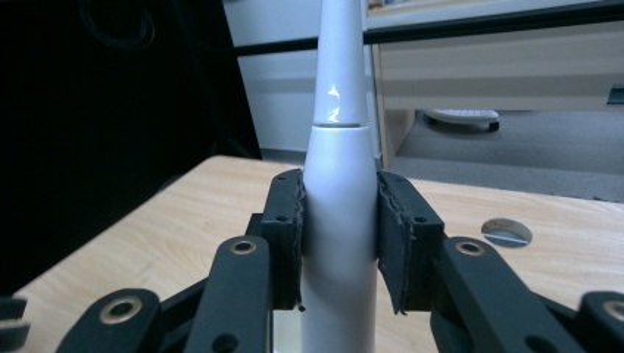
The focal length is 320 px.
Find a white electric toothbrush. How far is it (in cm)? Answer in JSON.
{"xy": [339, 283], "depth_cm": 9.1}
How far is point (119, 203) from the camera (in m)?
1.356
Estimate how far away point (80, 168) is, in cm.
120.4
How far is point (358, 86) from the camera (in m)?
0.092
